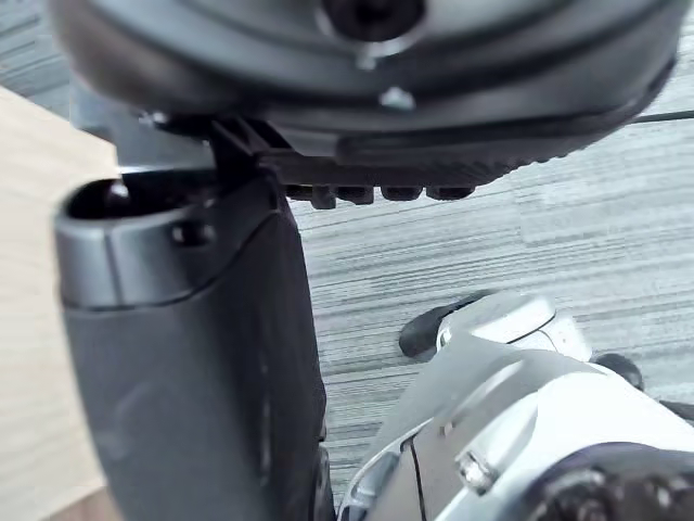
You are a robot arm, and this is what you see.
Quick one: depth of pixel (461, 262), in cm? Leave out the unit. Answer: 58.9
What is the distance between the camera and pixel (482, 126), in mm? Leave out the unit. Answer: 52
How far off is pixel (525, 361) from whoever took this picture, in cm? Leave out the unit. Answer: 11.4
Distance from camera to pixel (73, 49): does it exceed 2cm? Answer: yes
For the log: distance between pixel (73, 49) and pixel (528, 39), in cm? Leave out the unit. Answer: 5.7
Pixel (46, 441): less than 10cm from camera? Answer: no
